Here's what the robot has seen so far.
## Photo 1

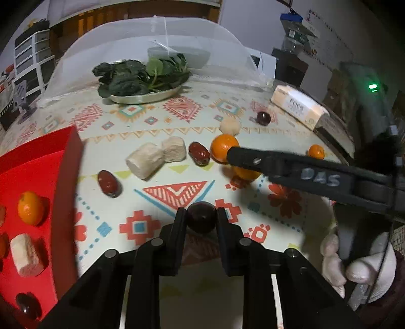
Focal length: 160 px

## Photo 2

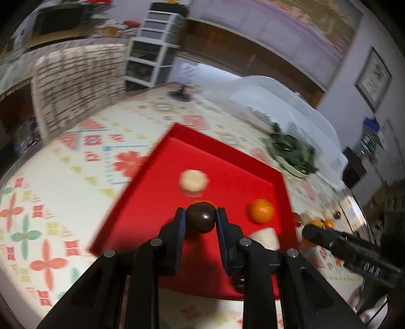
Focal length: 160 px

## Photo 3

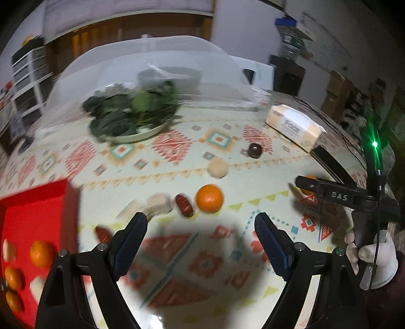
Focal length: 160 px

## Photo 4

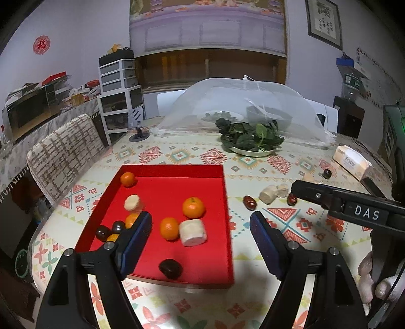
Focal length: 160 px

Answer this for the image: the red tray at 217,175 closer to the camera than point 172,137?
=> yes
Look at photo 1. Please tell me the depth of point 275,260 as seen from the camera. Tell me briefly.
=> Roughly 64 mm.
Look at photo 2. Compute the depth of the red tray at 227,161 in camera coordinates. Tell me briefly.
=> Estimated at 289 mm.
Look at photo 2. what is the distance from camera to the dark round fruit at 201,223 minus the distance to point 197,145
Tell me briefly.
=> Just about -166 mm.
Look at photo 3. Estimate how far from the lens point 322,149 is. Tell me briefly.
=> Looks like 316 mm.
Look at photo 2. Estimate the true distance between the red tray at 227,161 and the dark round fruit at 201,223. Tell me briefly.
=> roughly 192 mm
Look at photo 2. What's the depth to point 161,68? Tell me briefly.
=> Around 1141 mm.
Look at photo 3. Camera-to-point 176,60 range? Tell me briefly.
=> 376 mm.
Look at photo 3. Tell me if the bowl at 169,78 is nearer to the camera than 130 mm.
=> no
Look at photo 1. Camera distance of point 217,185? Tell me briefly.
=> About 166 mm.
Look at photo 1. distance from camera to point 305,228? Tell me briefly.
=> Looks like 144 mm.
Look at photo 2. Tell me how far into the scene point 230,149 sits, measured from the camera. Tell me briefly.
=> Roughly 273 mm from the viewpoint.
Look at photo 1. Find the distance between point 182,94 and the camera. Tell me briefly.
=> Maybe 300 mm.
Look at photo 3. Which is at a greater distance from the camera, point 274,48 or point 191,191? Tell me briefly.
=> Point 274,48, I'd say.
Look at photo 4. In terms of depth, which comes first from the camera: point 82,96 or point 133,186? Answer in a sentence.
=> Point 133,186 is in front.
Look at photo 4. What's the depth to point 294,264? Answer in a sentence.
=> The camera is 57 mm from point 294,264.
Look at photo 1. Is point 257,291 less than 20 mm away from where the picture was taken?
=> no
